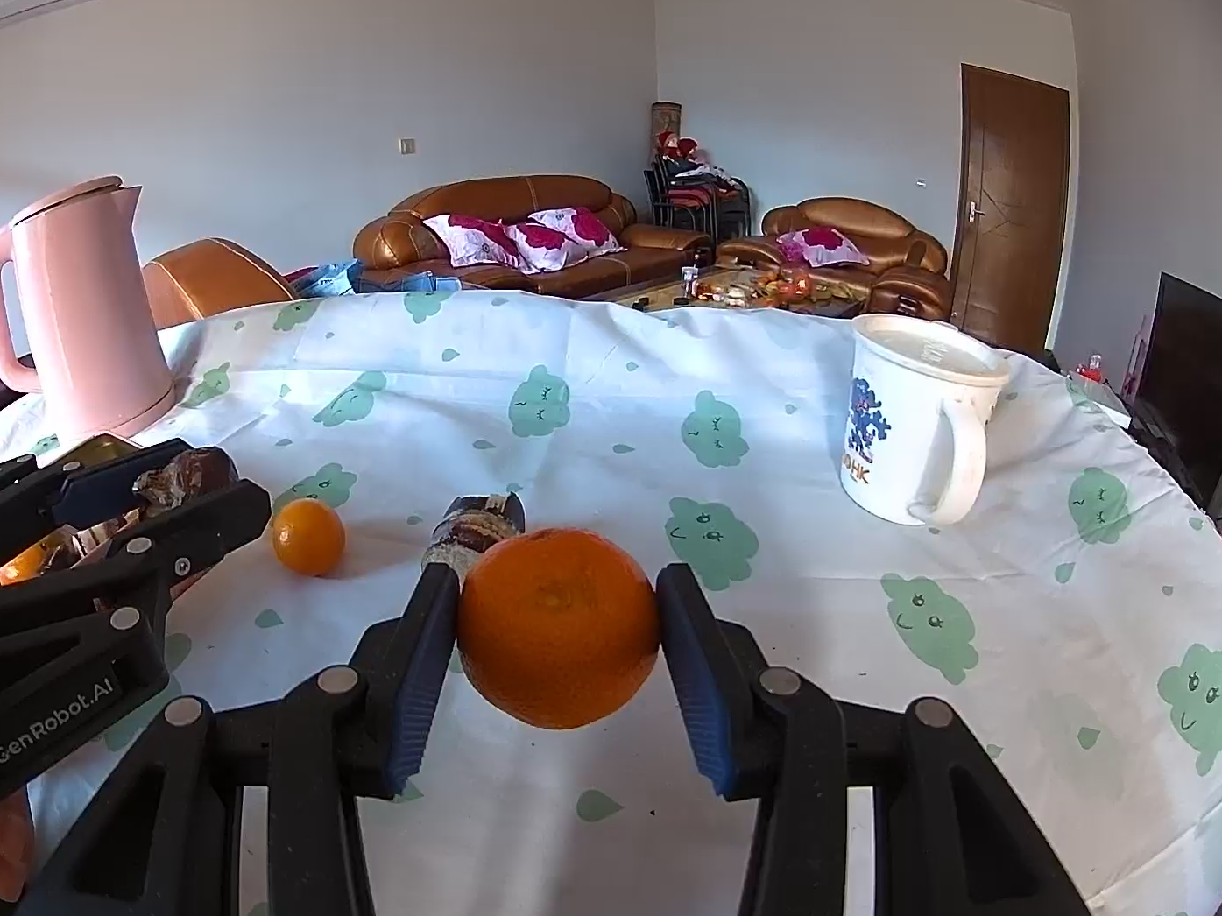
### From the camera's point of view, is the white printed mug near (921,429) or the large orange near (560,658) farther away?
the white printed mug

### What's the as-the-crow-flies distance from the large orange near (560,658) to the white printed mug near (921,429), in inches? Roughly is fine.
~9 inches

